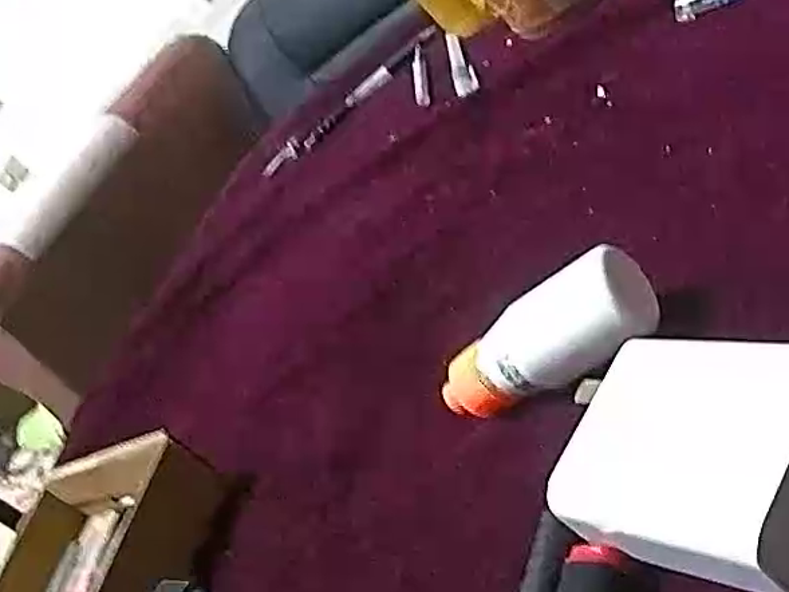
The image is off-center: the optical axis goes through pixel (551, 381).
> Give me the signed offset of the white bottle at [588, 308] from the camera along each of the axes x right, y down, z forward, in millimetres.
20, -13, 213
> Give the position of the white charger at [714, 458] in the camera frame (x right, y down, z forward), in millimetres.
38, 18, 150
